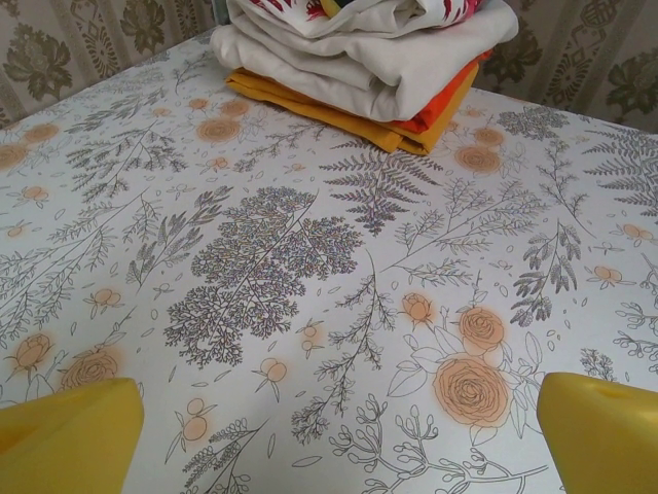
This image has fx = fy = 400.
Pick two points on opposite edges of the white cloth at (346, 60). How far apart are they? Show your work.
Real size ≈ 23.6 cm
Edge pixels: (219, 60), (471, 60)
Apparent size = 471 - 219 = 252 px
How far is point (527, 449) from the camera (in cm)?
19.1
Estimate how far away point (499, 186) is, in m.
0.326
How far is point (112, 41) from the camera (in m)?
0.464
